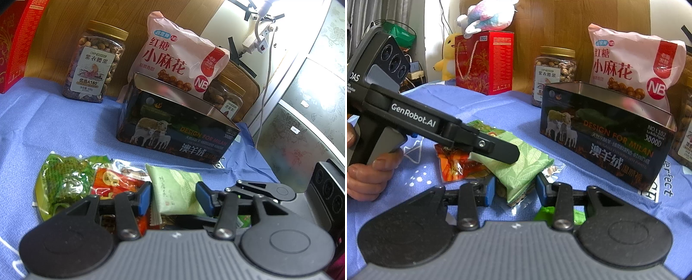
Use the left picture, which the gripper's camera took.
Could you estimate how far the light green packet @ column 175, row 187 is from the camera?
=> 14.8 cm
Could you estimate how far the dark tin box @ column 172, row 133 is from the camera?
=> 24.5 cm
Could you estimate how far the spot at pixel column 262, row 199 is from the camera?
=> 8.5 cm
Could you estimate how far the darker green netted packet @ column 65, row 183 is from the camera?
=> 11.2 cm
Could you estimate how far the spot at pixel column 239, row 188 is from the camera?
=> 19.1 cm
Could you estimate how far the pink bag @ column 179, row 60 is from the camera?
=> 31.6 cm
